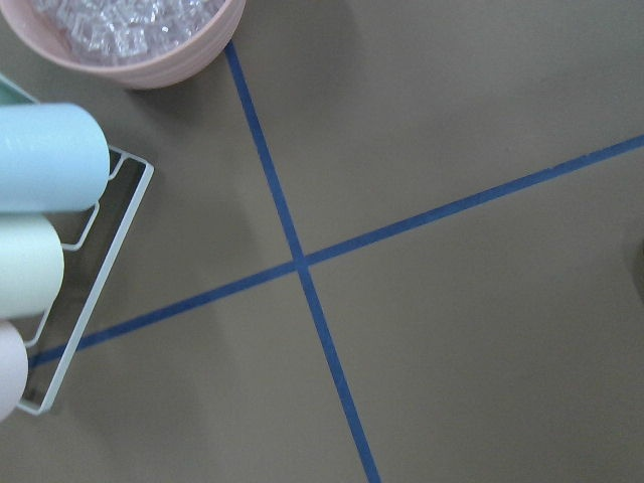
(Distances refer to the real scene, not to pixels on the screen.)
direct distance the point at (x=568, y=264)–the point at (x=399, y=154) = 17.2 cm
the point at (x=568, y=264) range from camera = 39.9 cm
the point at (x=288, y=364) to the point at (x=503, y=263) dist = 20.4 cm
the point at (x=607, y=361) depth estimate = 38.6 cm
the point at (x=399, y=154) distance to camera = 41.8 cm
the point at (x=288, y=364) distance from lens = 39.8 cm
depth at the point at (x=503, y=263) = 40.1 cm
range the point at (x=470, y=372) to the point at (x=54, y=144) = 35.3 cm
